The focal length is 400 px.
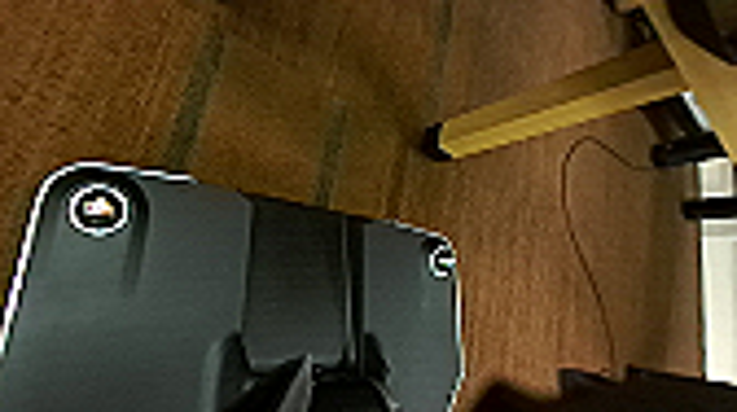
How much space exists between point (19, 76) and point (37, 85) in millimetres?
24

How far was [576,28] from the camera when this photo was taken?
1885 millimetres

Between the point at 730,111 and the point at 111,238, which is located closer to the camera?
the point at 111,238

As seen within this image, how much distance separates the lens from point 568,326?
1555 millimetres

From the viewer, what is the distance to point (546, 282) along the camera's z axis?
4.898 feet

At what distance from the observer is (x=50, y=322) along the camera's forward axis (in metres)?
0.398

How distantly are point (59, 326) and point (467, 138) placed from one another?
901 mm

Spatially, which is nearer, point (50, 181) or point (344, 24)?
point (50, 181)

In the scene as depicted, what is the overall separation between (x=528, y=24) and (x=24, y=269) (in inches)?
69.54

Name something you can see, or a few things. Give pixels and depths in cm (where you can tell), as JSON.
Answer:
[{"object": "yellow table leg", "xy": [550, 107], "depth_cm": 85.3}, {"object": "cable", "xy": [581, 238]}]

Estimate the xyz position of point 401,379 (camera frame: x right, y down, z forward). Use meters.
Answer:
(0.053, 0.278, 0.637)

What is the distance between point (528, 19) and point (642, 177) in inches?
47.74

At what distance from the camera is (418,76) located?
1.184 meters

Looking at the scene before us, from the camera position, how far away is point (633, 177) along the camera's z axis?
2.127 m

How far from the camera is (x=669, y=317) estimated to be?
222.8 cm

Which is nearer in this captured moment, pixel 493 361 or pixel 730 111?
pixel 730 111

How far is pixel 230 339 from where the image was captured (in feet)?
1.592

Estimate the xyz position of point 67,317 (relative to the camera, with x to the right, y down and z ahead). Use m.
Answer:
(-0.306, 0.114, 0.406)
